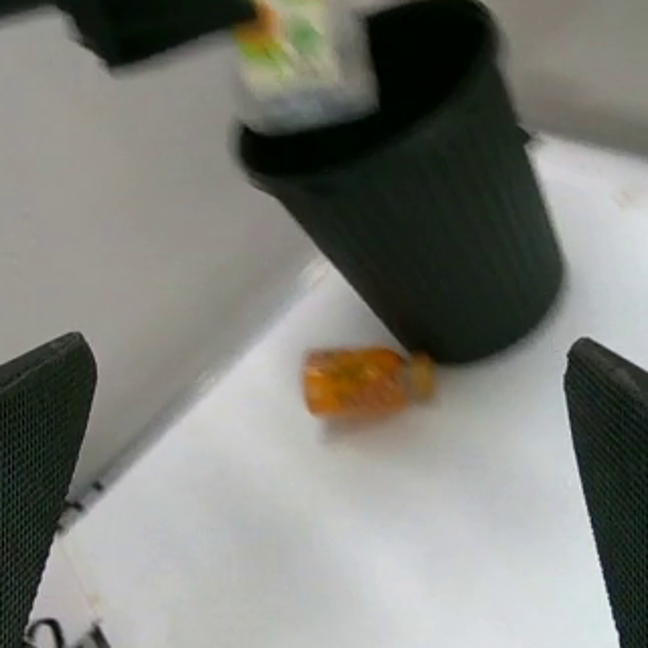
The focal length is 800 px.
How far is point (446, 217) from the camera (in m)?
0.63
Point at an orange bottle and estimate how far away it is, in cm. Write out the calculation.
Position in the image: (363, 377)
Opposite edges: (302, 383), (436, 383)
Apparent size = 436 - 302 = 134 px
Physical size ≈ 12.2 cm
Depth = focal length * physical size / apparent size = 800 * 12.2 / 134 = 72.8 cm
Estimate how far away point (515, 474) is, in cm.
63.8
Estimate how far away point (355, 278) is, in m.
0.69
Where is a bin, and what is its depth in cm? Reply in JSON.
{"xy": [432, 225], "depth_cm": 62.6}
